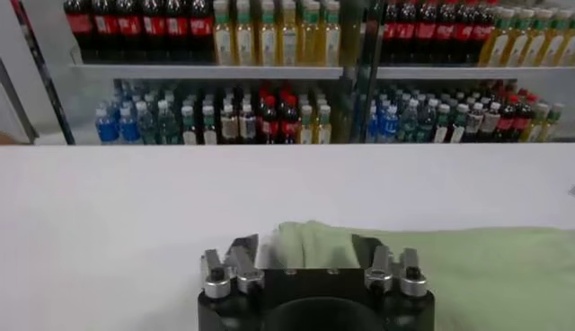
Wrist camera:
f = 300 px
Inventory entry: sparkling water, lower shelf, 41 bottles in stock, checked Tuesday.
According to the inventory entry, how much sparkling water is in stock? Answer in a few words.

41 bottles

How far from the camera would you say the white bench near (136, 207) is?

Depth: 27.7 cm.

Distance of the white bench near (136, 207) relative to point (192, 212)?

Somewhere around 5.4 cm.

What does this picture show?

A black gripper is over a white surface with a light green cloth on it, in front of shelves filled with bottled drinks.

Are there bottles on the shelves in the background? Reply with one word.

Yes

